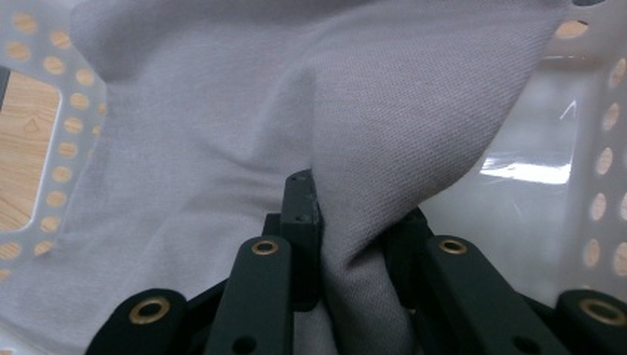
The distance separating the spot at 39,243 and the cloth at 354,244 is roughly 18.7 centimeters.
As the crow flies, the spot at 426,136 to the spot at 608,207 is 9.1 centimeters.
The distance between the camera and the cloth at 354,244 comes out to 7.5 centimeters.
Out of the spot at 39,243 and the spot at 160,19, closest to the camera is the spot at 160,19.
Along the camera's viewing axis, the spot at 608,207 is 10.8 centimeters out.
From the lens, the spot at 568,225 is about 11.1 centimeters away.
